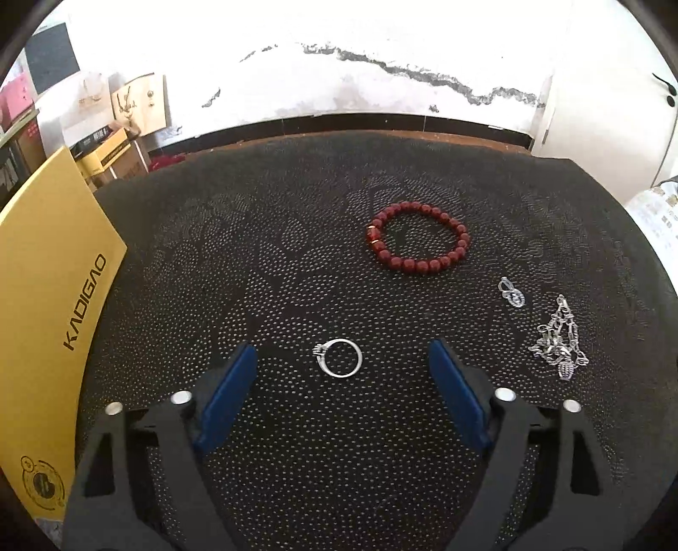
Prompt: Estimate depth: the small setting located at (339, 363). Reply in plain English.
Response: From where the picture was taken, the small setting located at (339, 363) is about 11.6 cm away.

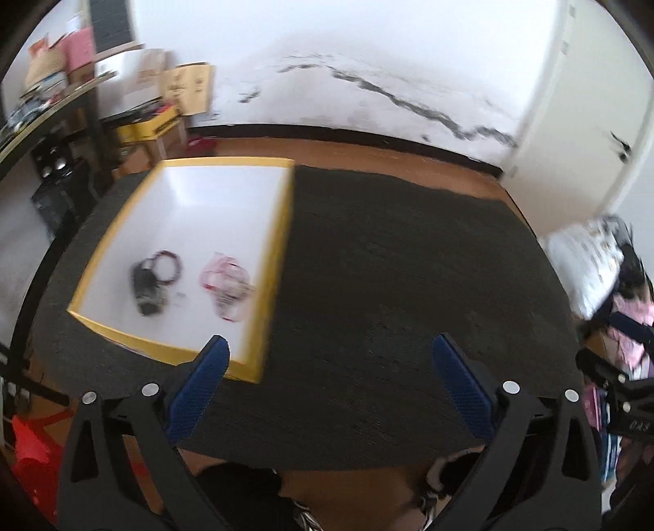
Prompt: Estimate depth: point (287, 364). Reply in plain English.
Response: From where the picture was taken, point (287, 364) is about 28.8 cm away.

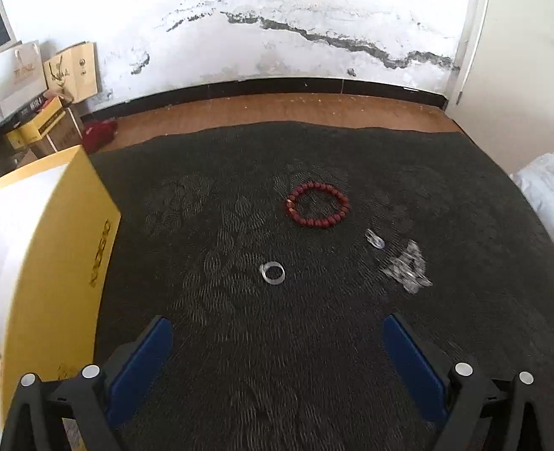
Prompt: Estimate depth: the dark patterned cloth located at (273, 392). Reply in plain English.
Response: From where the picture was taken, the dark patterned cloth located at (273, 392) is about 16.7 cm away.

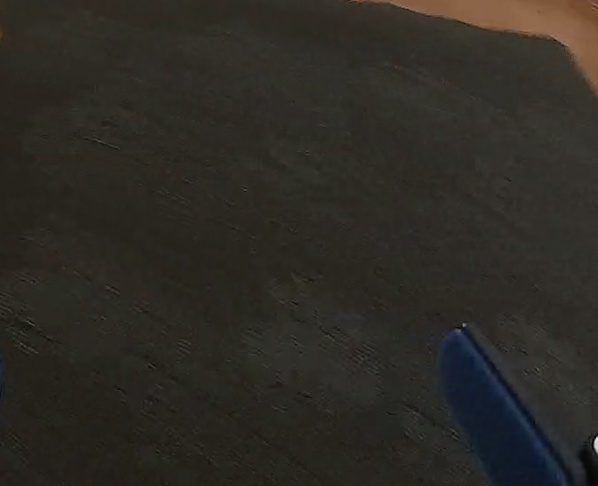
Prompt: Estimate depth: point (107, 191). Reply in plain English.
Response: From where the picture was taken, point (107, 191) is about 37.3 cm away.

